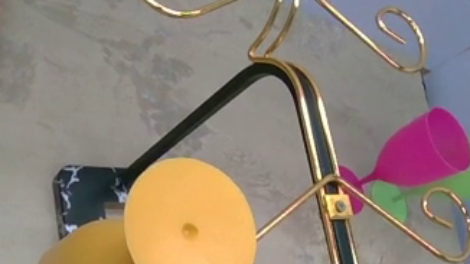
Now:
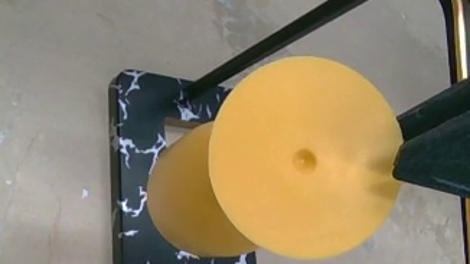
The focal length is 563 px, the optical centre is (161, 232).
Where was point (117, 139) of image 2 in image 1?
[64, 226]
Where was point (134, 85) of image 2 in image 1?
[74, 178]
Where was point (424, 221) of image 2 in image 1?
[359, 262]
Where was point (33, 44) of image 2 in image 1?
out of view
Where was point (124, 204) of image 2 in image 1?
out of view
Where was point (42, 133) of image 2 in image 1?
out of view
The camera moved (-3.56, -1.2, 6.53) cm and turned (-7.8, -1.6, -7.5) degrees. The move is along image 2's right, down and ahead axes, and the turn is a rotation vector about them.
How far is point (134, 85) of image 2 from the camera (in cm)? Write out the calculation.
Same point in image 1: (74, 178)
Lens distortion: small
Corrected for the turn = (74, 178) rotated by (7.8, 1.6, 7.5) degrees = (101, 89)
Shift in x = 101 − 134 = -33 px
Pixels from centre = 101 − 161 = -60 px
Depth = (focal length × move right − pixels from centre × move ahead) ÷ shift = (563 × (-3.56) − (-60) × 6.53) ÷ (-33) = (-2004.28 − (-391.8)) ÷ (-33) = -1612.48 ÷ (-33) = 48.9 cm
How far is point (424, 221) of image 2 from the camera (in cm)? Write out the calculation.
Same point in image 1: (359, 262)
Lens distortion: small
Corrected for the turn = (359, 262) rotated by (7.8, 1.6, 7.5) degrees = (376, 212)
Shift in x = 376 − 424 = -48 px
Pixels from centre = 376 − 161 = 215 px
Depth = (focal length × move right − pixels from centre × move ahead) ÷ shift = (563 × (-3.56) − 215 × 6.53) ÷ (-48) = (-2004.28 − 1403.95) ÷ (-48) = -3408.23 ÷ (-48) = 71.0 cm
